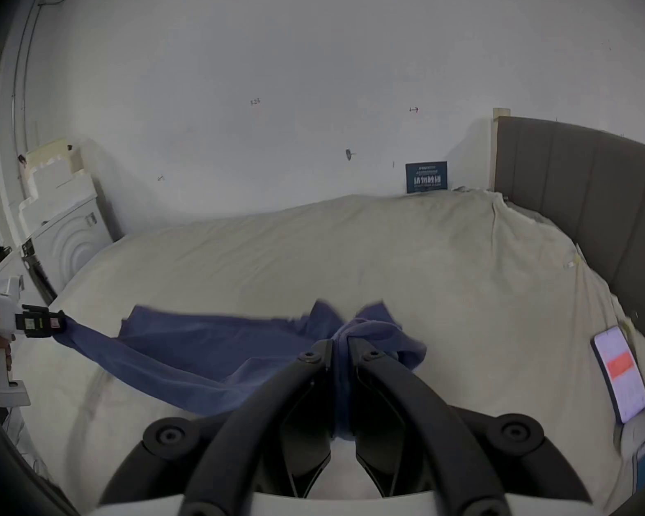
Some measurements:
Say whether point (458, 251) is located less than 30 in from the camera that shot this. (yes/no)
yes
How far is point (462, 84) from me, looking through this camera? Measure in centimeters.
60.8 cm
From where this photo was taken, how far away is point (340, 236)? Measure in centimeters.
63.4 cm
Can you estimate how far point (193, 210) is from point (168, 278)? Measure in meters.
0.600 m
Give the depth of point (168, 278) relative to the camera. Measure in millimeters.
606 mm
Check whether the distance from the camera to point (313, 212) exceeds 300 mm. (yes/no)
yes
